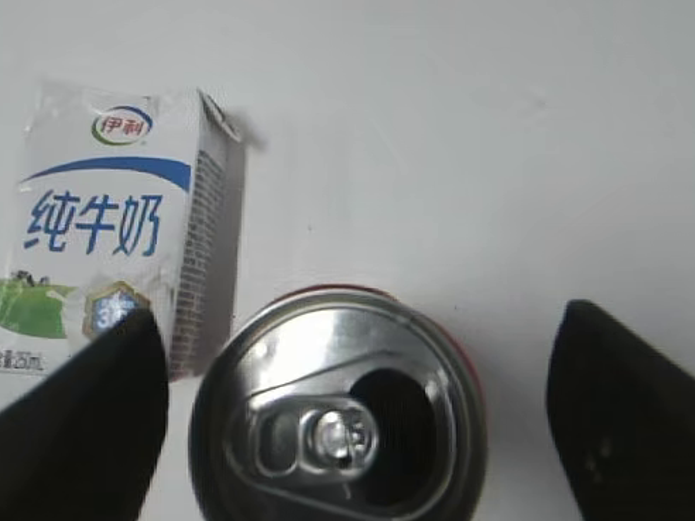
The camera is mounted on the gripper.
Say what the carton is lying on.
The carton is lying on a white surface.
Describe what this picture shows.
A wrist or gripper camera looks down at an opened metal drink can between two blurry dark gripper fingers, with a small white and blue milk carton lying on a pale surface to the left.
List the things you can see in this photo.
A milk carton, an opened drink can, a white surface and two dark gripper fingers.
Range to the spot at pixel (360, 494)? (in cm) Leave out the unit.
12.4
